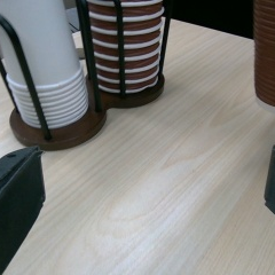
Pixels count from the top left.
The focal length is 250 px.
Q1. how far away is the surface at (17, 204) from the camera in this shot
[A] 4.6 cm
[B] 2.9 cm
[C] 7.3 cm
[D] 1.8 cm
A1. [C]

Q2. how far away is the surface at (96, 151) from the camera in this shot
[A] 6.2 cm
[B] 25.1 cm
[C] 12.5 cm
[D] 50.5 cm
A2. [B]

Q3. how far away is the surface at (8, 44) from the camera in this shot
[A] 20.3 cm
[B] 14.4 cm
A3. [A]

Q4. how far away is the surface at (159, 80) from the camera in this shot
[A] 61.8 cm
[B] 32.3 cm
A4. [B]

Q5. how far away is the surface at (168, 242) from the camera in this shot
[A] 18.4 cm
[B] 35.5 cm
A5. [A]

Q6. how far away is the surface at (124, 199) from the camera in this shot
[A] 41.1 cm
[B] 21.0 cm
A6. [B]

Q7. Distance of the surface at (124, 199) relative to the surface at (17, 204)?
[A] 57.4 cm
[B] 28.6 cm
[C] 7.1 cm
[D] 14.3 cm
A7. [D]

